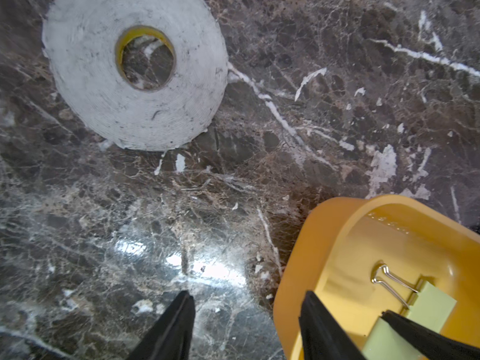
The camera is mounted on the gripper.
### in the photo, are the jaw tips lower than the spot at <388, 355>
no

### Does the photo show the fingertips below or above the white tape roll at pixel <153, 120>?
below

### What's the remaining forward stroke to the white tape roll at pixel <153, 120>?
9.5 cm

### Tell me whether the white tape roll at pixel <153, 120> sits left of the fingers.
yes

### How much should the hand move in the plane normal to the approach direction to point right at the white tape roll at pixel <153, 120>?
left: 7.0 cm / up: 5.7 cm

